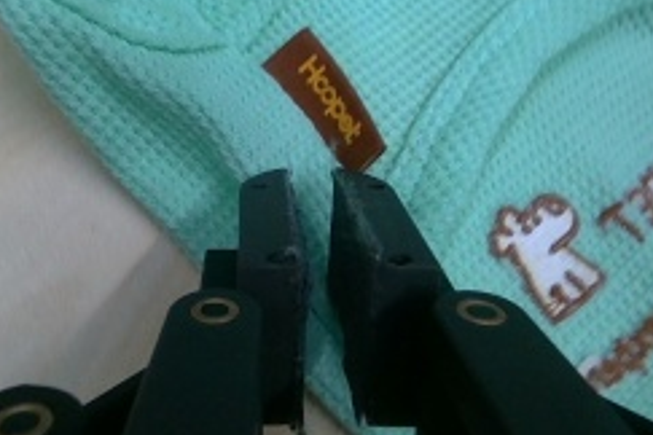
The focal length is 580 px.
Input: For the small brown tag, is its width over 2.2 cm?
Output: no
Input: What's the depth to the small brown tag?
Output: 10.7 cm
Input: Length of the straight line joining the green cloth at (552, 6) and the small brown tag at (305, 71)?
Output: 5.3 cm
Input: Work out how long the small brown tag is.
Output: 2.7 cm
